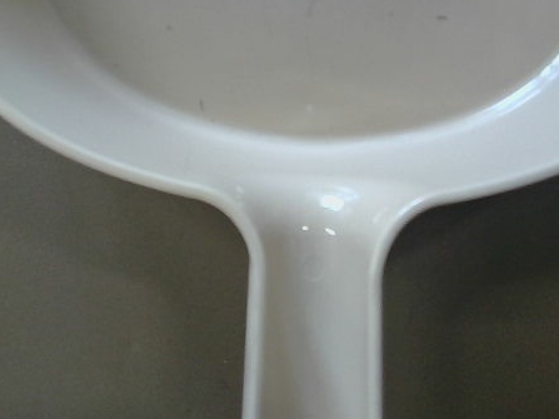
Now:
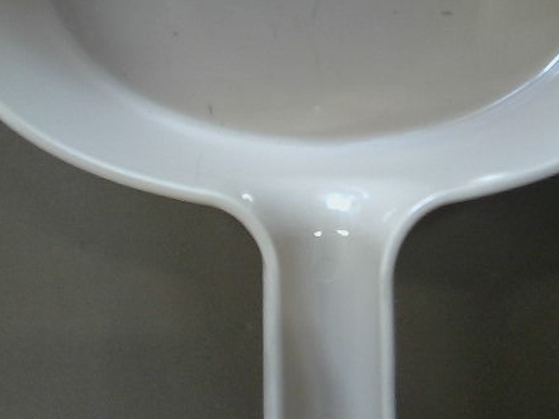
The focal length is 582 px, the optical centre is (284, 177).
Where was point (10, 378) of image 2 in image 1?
out of view
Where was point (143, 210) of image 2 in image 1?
[18, 232]
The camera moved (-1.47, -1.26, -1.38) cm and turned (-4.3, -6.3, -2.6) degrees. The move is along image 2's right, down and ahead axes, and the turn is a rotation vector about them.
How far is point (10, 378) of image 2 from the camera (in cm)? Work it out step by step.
In image 1: out of view, so can't triangulate
Depth by eye ~ 23.2 cm
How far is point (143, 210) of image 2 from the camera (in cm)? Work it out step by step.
In image 1: (18, 232)
Lens distortion: small
Without the rotation = (18, 232) rotated by (4.3, 6.3, 2.6) degrees = (92, 177)
Parallax in x = 92 - 143 = -51 px
Pixels from centre = 92 - 284 = -192 px
Depth = (focal length * move right - pixels from centre * move ahead) / parallax = (582 * (-1.47) - (-192) * (-1.38)) / (-51) = (-855.54 - 264.96) / (-51) = -1120.5 / (-51) = 22.0 cm
